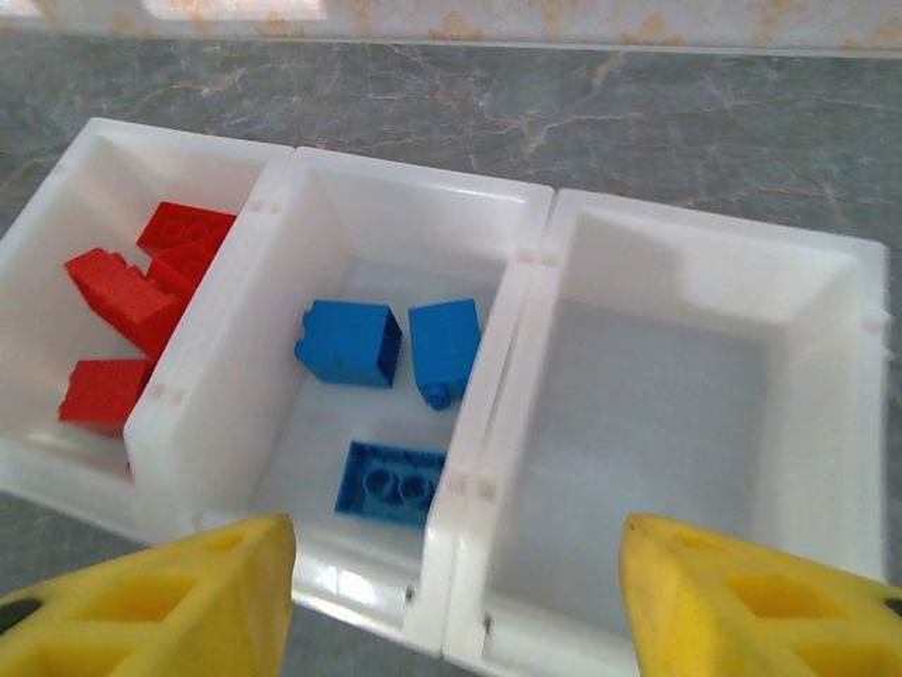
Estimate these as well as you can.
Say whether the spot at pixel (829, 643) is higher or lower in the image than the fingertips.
lower
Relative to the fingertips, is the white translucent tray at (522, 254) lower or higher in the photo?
higher
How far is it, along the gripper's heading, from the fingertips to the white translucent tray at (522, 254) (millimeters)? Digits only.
137
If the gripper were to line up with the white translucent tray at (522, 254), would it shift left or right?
right
